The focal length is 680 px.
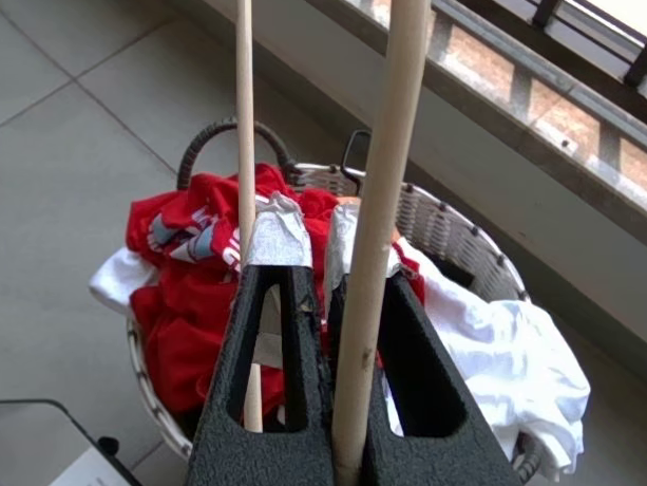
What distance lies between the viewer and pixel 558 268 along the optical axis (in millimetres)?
961

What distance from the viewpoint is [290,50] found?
42.60 inches

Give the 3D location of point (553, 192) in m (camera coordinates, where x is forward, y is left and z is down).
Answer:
(0.872, -0.279, -0.062)

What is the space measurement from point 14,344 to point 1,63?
543 mm

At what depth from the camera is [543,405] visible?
21.75 inches

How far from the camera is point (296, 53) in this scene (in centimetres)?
108.1

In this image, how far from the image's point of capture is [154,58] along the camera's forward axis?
1206mm

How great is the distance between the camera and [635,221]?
0.800 meters

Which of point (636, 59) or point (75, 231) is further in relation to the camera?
point (75, 231)

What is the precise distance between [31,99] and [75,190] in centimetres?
21.4

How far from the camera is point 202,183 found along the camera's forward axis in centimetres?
57.9

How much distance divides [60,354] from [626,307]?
0.751 meters

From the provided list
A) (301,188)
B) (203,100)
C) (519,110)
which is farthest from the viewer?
(203,100)

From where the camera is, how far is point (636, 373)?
979mm

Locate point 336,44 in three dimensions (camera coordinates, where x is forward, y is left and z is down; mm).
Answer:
(991, -15, -283)

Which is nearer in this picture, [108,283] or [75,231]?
[108,283]

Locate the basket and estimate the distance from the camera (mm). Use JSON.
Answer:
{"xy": [455, 230], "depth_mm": 693}

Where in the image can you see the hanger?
(387,132)

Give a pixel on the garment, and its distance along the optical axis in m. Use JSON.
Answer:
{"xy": [181, 311], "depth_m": 0.554}

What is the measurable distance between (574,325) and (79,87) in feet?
2.899
